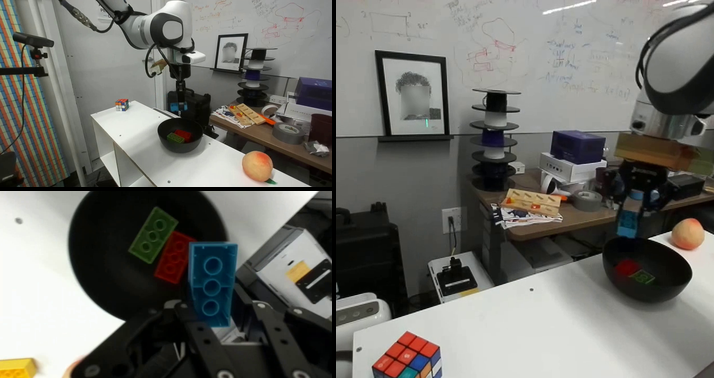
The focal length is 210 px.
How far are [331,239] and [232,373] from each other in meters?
1.230

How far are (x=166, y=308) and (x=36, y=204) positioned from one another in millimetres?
236

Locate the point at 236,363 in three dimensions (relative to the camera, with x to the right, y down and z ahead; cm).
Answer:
(2.8, 3.1, 8.2)

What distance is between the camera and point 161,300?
11.18 inches

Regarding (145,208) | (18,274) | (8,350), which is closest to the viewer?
(145,208)

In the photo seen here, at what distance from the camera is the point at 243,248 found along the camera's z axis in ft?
0.967

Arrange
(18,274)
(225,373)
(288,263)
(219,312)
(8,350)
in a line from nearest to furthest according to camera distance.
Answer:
(225,373)
(219,312)
(18,274)
(8,350)
(288,263)

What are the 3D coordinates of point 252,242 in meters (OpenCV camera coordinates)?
(0.123, -0.059, 0.292)

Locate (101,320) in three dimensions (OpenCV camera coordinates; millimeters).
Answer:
(-102, 57, 331)

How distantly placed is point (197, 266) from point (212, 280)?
15mm

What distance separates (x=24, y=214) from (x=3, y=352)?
238 mm

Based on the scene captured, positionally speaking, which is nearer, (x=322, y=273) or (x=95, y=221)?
(x=95, y=221)

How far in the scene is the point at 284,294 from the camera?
826 millimetres

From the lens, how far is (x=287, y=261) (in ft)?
2.532

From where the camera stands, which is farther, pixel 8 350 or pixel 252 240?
pixel 8 350

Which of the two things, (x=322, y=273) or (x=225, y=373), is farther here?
(x=322, y=273)

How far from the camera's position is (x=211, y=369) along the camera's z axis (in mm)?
70

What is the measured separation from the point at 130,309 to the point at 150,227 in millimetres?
105

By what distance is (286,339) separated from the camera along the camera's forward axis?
0.290ft

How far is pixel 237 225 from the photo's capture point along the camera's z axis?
0.281m

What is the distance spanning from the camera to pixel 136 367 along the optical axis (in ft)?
0.312

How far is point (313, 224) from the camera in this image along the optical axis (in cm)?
106.3

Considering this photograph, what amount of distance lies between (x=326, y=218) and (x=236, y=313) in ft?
4.055
